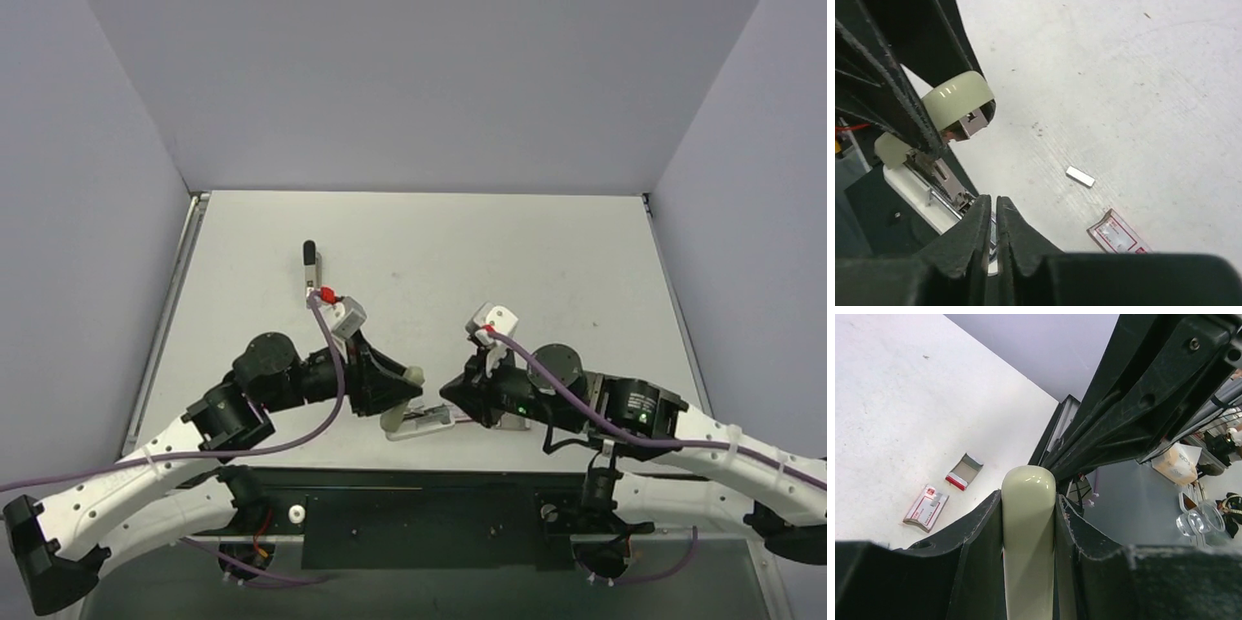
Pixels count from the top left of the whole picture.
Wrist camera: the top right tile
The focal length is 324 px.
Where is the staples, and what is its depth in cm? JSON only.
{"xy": [1081, 177], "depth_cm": 41.1}
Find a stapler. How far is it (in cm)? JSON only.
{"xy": [953, 96], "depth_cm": 13.1}
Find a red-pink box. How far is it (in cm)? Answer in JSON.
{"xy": [1117, 233], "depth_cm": 37.6}
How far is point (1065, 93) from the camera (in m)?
0.46
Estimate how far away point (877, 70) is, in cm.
12.6
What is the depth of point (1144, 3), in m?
0.47
